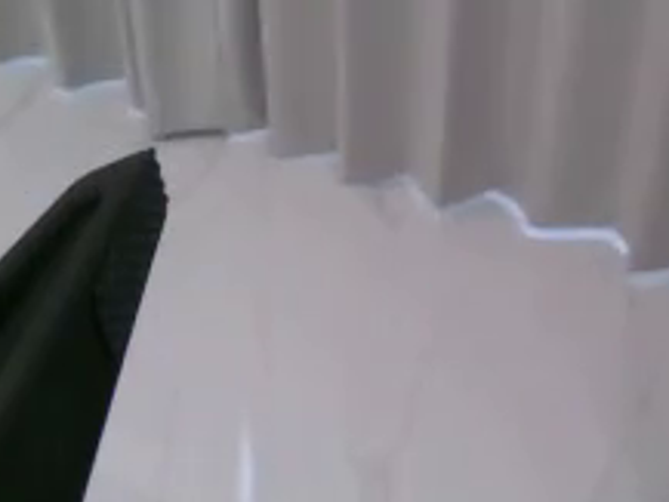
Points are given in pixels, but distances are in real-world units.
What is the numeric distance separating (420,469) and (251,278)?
0.457m

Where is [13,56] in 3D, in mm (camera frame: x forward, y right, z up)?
(2202, -671, 415)

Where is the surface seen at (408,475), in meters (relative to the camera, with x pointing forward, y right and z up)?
(1.293, 0.100, -0.290)

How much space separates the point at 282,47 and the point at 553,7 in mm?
497

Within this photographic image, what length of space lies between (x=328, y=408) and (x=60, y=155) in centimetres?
81.8

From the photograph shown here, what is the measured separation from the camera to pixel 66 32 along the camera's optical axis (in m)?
2.037

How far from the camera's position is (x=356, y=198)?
176.2 centimetres

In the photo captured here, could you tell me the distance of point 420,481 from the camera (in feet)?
4.210

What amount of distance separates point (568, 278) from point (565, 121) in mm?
255

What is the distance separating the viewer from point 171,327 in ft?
4.992

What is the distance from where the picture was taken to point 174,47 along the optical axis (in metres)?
1.867

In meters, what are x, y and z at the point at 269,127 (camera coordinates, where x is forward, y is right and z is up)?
(1.867, -0.112, 0.228)

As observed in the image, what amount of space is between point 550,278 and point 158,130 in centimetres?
81.0

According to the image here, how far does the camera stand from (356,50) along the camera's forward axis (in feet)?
5.460

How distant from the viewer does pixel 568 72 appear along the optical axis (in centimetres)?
152.8

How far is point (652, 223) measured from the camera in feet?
5.216

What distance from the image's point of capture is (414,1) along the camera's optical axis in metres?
1.618

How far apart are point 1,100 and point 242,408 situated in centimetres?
99.6
